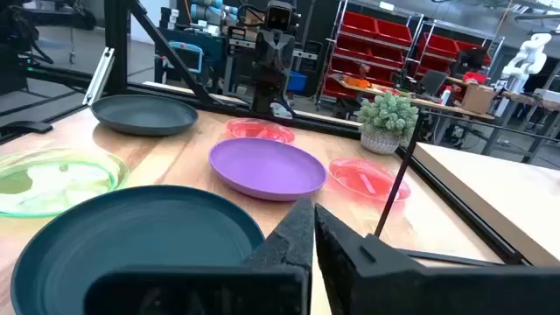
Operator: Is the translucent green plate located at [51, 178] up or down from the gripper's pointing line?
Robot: Down.
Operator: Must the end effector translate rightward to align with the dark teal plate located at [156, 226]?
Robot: No.
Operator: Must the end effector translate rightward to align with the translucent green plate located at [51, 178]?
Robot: No.
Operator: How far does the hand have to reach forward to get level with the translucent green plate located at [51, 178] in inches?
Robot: About 8.9 inches.
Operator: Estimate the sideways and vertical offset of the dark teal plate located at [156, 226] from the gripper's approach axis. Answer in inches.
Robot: 5.7 inches to the left, 4.5 inches down.
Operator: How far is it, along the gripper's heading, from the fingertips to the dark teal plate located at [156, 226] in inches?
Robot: About 6.3 inches.
